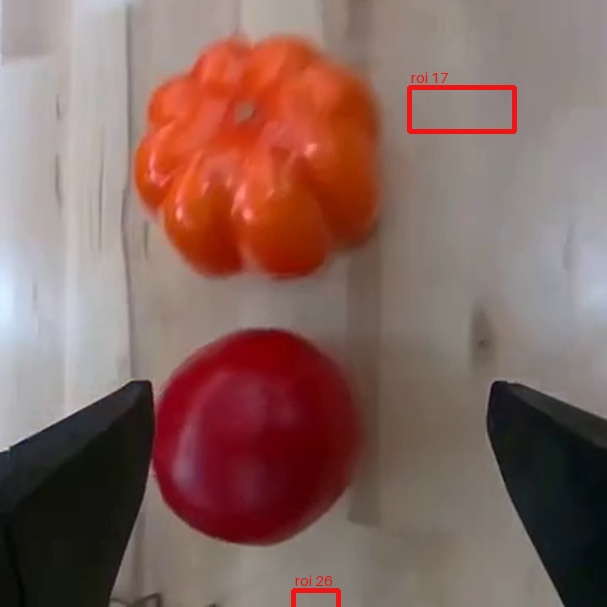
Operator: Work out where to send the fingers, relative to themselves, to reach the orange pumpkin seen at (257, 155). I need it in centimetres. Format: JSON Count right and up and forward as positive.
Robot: {"right_cm": -1.5, "up_cm": 4.3, "forward_cm": 6.3}
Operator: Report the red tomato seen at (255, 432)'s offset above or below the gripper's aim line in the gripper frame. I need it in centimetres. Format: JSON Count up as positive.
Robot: {"up_cm": -3.2}
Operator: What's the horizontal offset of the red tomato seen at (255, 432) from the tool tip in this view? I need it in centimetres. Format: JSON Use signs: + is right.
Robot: {"right_cm": -1.6}
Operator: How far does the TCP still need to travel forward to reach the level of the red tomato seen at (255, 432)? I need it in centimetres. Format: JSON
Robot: {"answer_cm": 4.0}
